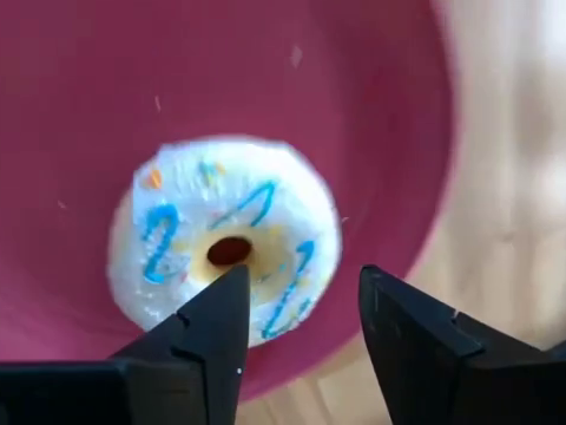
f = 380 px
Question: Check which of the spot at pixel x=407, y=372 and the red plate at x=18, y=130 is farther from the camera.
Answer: the red plate at x=18, y=130

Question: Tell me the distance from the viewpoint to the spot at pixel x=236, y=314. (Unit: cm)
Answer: 8.1 centimetres

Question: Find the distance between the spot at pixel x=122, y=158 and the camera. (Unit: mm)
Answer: 139 millimetres

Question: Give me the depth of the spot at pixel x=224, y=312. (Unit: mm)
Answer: 75 millimetres

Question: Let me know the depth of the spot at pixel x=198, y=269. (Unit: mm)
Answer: 128 millimetres

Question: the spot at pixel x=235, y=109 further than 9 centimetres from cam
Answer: yes

